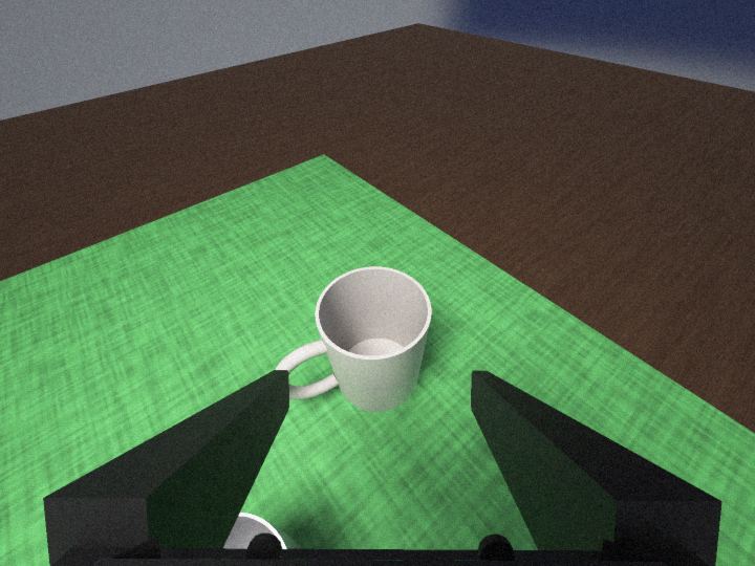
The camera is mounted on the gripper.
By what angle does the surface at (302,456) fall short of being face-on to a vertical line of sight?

0°.

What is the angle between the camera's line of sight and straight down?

42°.

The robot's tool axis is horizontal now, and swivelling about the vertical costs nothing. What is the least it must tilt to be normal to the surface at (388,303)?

2°.

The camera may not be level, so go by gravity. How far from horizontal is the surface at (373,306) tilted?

88°.

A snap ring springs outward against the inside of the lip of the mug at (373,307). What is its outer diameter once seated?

7 centimeters.

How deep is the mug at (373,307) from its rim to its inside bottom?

9 centimeters.

